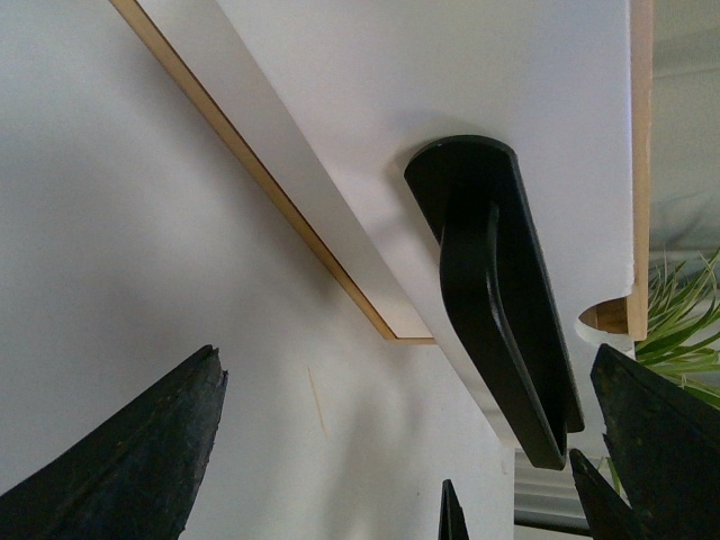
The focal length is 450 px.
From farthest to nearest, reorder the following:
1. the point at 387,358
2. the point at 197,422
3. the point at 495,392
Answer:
the point at 387,358 → the point at 495,392 → the point at 197,422

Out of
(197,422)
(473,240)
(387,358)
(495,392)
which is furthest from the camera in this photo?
(387,358)

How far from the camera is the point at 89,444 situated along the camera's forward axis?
69mm

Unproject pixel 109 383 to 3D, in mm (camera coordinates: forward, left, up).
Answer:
(188, 105, -45)

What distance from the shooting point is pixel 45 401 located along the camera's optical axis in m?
0.17

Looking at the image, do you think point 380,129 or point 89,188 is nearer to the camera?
point 380,129

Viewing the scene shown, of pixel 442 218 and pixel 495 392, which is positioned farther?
pixel 495 392

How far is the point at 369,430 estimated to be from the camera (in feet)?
1.21

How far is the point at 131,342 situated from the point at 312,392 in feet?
0.46

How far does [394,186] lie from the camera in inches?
5.12

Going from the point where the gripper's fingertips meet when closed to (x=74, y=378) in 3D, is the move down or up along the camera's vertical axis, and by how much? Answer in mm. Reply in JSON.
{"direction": "down", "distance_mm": 22}

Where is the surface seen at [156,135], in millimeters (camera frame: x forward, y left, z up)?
(222, 101, 70)

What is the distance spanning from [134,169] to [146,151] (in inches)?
0.51

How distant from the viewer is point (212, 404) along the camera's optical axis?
92 millimetres

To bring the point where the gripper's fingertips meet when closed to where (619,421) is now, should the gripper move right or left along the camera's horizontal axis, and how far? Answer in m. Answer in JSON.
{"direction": "right", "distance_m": 0.042}

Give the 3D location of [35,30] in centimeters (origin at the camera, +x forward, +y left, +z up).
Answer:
(17.8, 13.0, 9.8)

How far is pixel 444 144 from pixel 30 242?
158 millimetres

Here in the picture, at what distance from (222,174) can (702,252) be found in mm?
800

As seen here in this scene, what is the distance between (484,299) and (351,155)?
0.174 ft

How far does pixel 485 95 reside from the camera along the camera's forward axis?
0.327 ft

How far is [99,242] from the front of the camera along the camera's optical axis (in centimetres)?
19.1

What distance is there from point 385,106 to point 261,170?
6.86 inches

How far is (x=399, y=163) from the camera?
0.402 feet

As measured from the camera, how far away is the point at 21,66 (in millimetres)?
172

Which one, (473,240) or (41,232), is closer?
(473,240)

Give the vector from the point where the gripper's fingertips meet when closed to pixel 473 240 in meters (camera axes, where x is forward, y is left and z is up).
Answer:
(0.010, -0.018, 0.027)

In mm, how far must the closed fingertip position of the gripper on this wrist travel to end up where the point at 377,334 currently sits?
300
